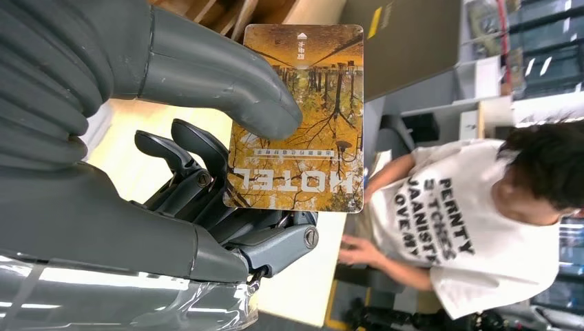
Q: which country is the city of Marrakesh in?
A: Marrakesh is in Morocco.
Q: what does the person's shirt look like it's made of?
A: fabric, probably cotton
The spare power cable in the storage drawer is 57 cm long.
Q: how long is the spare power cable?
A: It's 57 cm long.
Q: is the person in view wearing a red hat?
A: No, there's no hat on their head.
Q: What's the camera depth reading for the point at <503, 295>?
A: Somewhere near 0.723m.
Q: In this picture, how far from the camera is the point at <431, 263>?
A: Depth: 0.839m.
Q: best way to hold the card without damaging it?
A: pinch it lightly, don't bend it
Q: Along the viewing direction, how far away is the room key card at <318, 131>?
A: About 0.123m.
